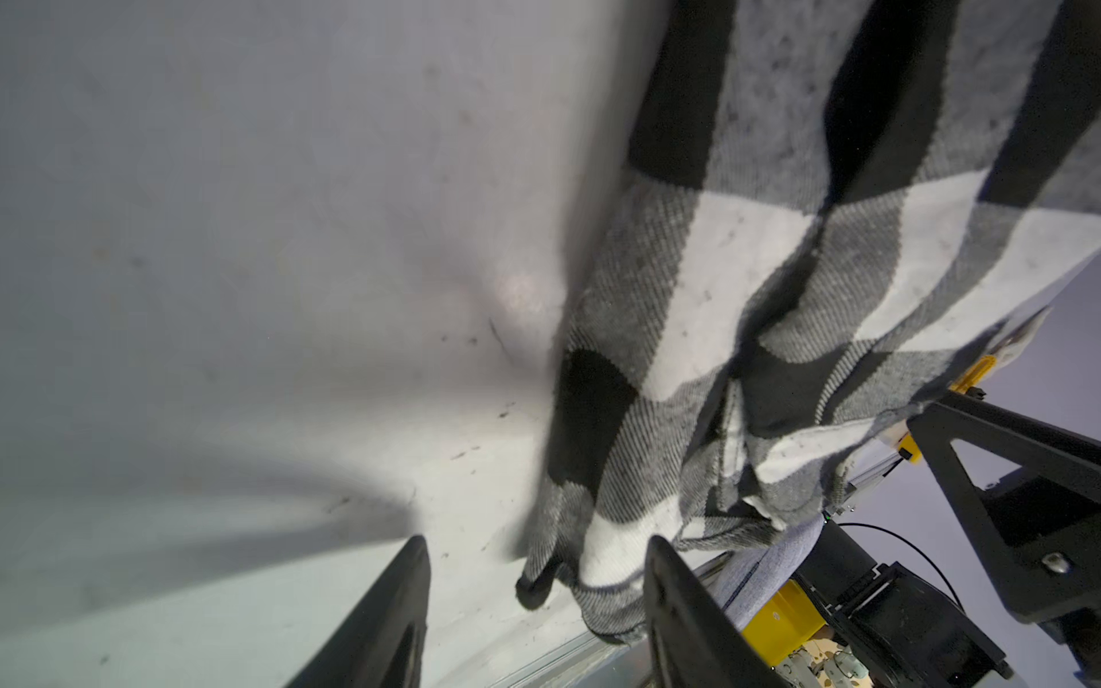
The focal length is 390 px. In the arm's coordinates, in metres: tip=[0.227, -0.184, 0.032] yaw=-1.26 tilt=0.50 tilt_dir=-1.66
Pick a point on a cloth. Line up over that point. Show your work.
Cloth: pixel (866, 151)
Going straight down, the gripper lands at: (506, 488)
Offset right in the picture ≈ 0.062 m
Offset up in the picture ≈ 0.082 m
Picture right, in the arm's axes = (cos(yaw), sin(yaw)) = (cos(-1.26), sin(-1.26)) = (0.306, -0.952)
Picture up, in the arm's axes = (-sin(yaw), cos(yaw)) = (0.952, 0.306)
Move = offset right · picture right + offset up · picture up = 0.062 · (0.306, -0.952) + 0.082 · (0.952, 0.306) = (0.097, -0.034) m
Goal = tip + move = (0.227, -0.184) + (0.097, -0.034) = (0.324, -0.218) m
Distance to move = √(0.097² + (-0.034)²) = 0.103 m
Lined up already (within 0.02 m)? 0.103 ≥ 0.02, so no
